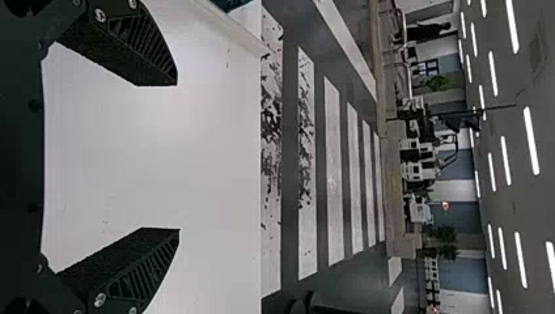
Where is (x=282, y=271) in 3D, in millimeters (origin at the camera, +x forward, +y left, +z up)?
(2241, -1, -916)

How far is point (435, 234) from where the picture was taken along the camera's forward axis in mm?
12617

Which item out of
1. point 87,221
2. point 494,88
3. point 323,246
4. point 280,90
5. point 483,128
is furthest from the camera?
point 483,128

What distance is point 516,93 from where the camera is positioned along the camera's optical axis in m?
5.66

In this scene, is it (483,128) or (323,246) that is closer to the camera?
(323,246)

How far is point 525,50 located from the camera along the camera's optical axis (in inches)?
198.28

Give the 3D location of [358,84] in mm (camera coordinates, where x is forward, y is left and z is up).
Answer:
(5026, -1345, 1265)

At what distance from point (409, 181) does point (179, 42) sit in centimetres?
950.6

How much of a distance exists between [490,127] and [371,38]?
4.98m

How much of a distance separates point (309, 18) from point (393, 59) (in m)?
4.38

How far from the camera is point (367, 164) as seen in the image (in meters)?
5.10

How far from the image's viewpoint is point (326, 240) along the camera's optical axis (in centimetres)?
310.8

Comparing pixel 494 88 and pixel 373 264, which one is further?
pixel 494 88

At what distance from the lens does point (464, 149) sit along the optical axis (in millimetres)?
12510

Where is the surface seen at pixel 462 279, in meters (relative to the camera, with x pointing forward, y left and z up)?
(12.001, -7.700, -5.275)

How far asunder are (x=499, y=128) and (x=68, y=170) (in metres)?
9.14

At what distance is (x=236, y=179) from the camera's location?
2.140 ft

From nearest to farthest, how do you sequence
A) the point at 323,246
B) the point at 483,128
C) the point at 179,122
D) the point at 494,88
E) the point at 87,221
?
the point at 87,221 → the point at 179,122 → the point at 323,246 → the point at 494,88 → the point at 483,128

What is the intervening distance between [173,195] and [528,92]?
6.57m

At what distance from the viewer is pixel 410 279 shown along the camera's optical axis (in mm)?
8736

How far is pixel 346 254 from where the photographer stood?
142.70 inches

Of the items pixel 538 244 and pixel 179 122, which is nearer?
pixel 179 122

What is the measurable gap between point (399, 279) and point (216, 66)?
7.93 metres
